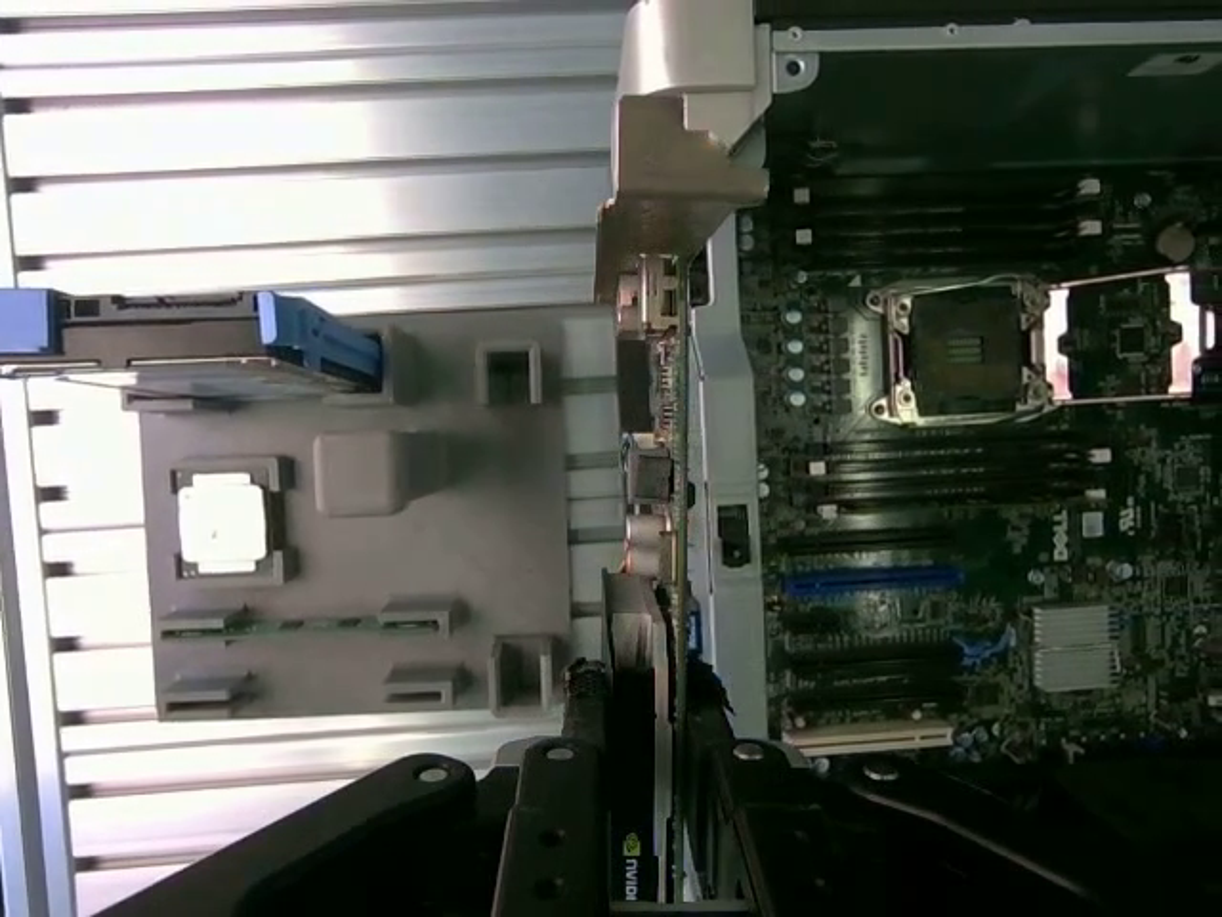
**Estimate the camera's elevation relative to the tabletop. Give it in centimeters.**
40.1

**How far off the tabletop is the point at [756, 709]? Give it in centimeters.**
16.8

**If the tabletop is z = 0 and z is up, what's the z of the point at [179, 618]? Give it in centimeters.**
3.0

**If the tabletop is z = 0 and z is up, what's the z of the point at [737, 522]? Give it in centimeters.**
16.7

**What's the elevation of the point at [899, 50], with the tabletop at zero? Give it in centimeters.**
16.4

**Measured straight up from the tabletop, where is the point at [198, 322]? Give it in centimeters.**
15.6

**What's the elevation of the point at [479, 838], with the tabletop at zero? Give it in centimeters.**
30.6

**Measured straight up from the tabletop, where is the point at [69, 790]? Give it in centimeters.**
0.0

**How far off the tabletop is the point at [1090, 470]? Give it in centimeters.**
1.9

